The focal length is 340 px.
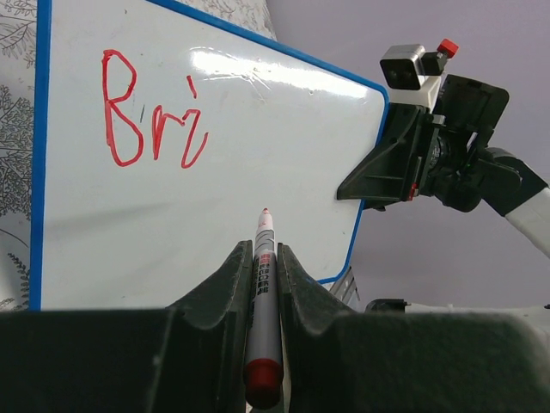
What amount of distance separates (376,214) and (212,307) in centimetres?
76.7

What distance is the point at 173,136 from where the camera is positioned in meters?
0.218

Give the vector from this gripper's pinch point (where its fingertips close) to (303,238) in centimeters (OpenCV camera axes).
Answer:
(3.6, 1.0, 17.6)

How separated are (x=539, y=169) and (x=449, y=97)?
1.331ft

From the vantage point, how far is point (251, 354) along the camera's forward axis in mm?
84

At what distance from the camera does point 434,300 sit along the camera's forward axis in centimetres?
77.7

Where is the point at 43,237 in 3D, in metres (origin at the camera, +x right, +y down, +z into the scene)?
(-0.126, 0.015, 0.187)

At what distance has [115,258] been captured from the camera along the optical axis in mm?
217

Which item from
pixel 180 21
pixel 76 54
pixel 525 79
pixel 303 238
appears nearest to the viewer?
pixel 76 54

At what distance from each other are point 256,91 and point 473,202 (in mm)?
350

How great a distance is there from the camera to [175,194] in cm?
23.1

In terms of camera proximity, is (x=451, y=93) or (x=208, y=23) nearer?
(x=208, y=23)

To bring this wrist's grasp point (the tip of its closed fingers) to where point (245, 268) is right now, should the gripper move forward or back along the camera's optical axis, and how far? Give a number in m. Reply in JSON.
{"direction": "back", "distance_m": 0.039}

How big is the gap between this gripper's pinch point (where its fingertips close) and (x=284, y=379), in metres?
0.072

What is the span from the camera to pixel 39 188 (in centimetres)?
17.9

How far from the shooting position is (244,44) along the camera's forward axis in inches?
9.11

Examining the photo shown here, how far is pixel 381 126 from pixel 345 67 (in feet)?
1.567

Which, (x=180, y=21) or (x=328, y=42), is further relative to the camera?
(x=328, y=42)

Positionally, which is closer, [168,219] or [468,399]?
[468,399]

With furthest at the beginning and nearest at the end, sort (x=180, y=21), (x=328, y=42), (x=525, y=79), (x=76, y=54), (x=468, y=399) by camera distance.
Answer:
(x=328, y=42)
(x=525, y=79)
(x=180, y=21)
(x=76, y=54)
(x=468, y=399)

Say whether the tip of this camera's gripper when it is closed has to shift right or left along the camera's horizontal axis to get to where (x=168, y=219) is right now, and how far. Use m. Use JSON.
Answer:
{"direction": "left", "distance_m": 0.067}

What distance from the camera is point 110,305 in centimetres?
22.5

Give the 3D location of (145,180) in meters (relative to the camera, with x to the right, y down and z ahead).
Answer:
(-0.078, -0.019, 0.215)

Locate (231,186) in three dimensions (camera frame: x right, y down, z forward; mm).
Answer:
(-28, -18, 258)

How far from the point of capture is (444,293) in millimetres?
765

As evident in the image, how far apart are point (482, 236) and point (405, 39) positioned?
0.447 meters

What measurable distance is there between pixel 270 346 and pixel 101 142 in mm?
162
